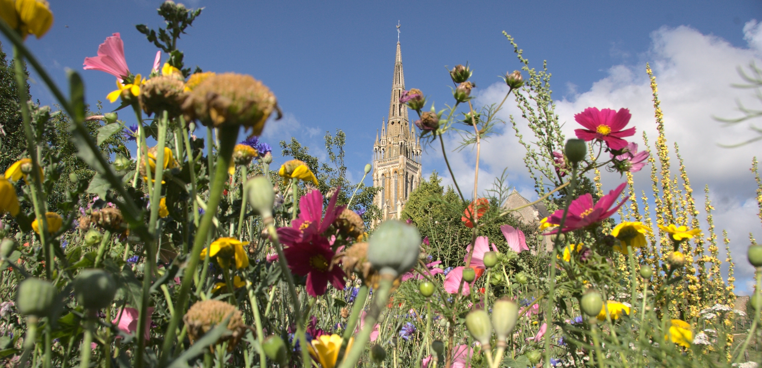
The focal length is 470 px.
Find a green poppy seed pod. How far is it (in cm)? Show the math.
Pixel: (394, 247)
Edge pixels: (380, 271), (408, 224)
Span in the image = sqrt((408 - 380)^2 + (271 - 224)^2) = 55 px
Real span: about 2.9 cm
Distance from the camera = focal length * real span / span in the image = 470 * 2.9 / 55 = 24.8 cm
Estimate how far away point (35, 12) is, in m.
0.326
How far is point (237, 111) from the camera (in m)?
0.258
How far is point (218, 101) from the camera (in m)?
0.253
